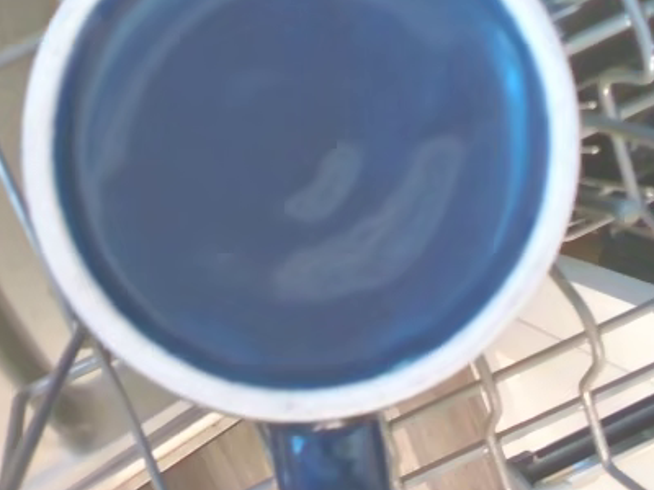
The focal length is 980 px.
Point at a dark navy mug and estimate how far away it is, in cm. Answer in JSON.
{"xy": [301, 147], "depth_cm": 15.8}
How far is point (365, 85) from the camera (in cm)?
15.7
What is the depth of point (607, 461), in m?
0.32
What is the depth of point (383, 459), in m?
0.16
